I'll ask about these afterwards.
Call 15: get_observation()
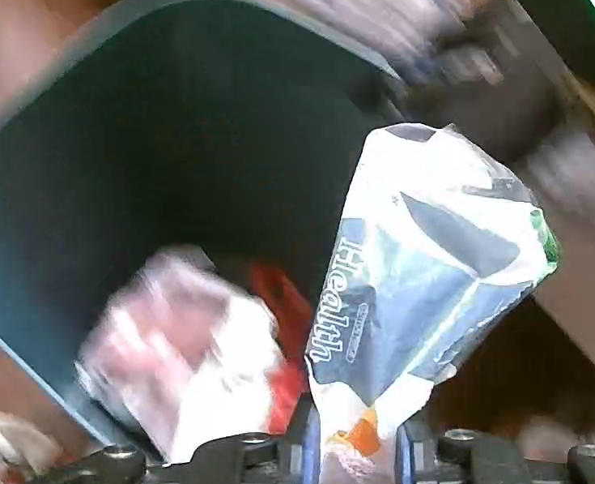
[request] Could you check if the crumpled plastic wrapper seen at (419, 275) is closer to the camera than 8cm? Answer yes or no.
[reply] No
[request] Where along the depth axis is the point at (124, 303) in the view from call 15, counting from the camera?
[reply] Roughly 40.9cm
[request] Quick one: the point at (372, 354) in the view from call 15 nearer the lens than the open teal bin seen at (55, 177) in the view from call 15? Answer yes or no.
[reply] Yes
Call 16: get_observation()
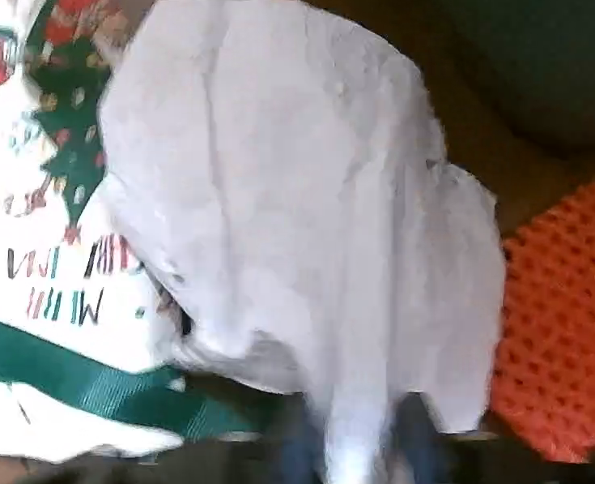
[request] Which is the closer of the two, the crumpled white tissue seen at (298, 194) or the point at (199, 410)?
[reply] The crumpled white tissue seen at (298, 194)
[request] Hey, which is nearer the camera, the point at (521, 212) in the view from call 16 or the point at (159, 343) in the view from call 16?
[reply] The point at (159, 343) in the view from call 16
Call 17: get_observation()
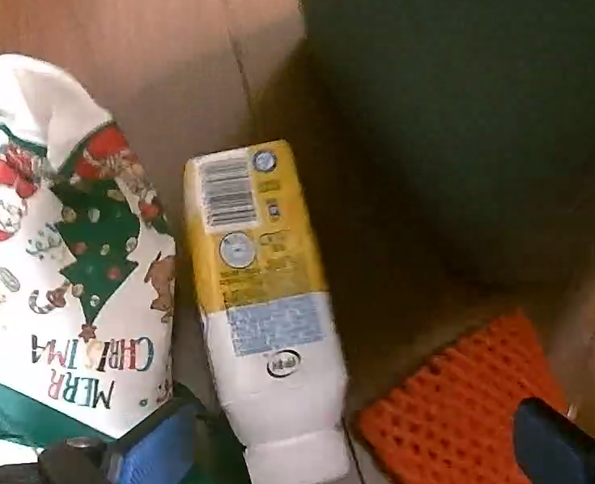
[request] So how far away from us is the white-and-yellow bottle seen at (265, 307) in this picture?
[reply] Roughly 21.5cm
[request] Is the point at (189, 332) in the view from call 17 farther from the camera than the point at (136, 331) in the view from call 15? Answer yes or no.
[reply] No
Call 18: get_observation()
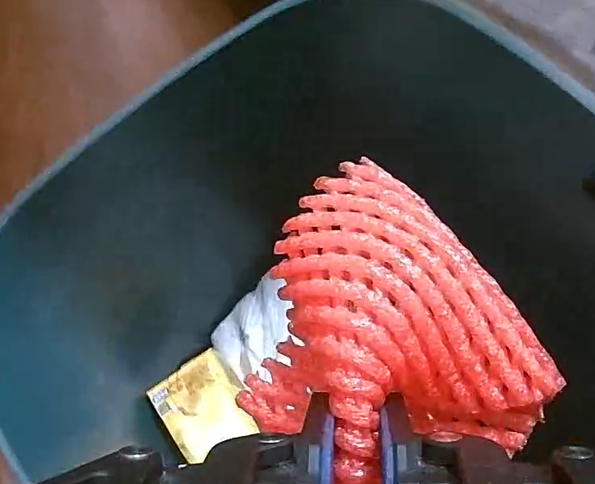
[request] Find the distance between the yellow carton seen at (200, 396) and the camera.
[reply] Roughly 30.8cm
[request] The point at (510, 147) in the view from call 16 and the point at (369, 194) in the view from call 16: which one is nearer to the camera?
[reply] The point at (369, 194) in the view from call 16
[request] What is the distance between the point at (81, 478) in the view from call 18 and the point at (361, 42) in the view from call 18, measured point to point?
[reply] Roughly 21.4cm
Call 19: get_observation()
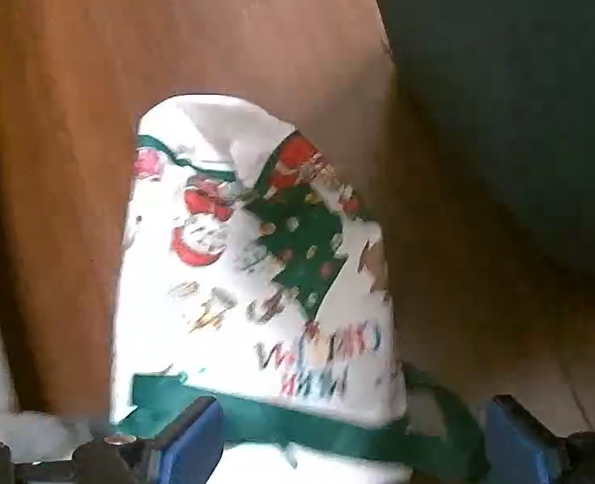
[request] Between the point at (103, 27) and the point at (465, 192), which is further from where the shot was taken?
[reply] The point at (103, 27)
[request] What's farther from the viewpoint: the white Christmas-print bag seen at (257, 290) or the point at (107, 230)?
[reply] The point at (107, 230)
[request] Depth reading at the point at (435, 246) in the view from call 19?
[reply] Roughly 27.5cm
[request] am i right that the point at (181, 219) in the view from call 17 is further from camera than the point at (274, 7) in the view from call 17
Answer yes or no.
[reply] No
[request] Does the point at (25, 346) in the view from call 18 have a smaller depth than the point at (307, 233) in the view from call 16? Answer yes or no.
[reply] No
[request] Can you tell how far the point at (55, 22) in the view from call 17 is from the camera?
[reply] Roughly 29.0cm
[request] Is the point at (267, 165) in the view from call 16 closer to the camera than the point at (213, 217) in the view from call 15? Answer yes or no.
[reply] Yes
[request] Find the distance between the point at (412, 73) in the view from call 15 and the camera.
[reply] Roughly 27.2cm
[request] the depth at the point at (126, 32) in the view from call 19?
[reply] Roughly 34.1cm
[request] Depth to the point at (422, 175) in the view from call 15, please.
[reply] Roughly 15.4cm
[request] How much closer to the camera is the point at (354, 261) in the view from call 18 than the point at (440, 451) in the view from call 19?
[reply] 9.7cm
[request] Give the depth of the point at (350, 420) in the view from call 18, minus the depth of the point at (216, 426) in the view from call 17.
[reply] -11.5cm
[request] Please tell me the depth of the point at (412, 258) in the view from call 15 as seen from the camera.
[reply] Roughly 14.5cm
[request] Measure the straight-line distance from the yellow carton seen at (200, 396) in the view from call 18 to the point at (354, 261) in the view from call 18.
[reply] Roughly 19.1cm
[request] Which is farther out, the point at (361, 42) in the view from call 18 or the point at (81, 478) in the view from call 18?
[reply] The point at (361, 42) in the view from call 18
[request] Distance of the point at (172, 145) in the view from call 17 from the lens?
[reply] Roughly 28.3cm
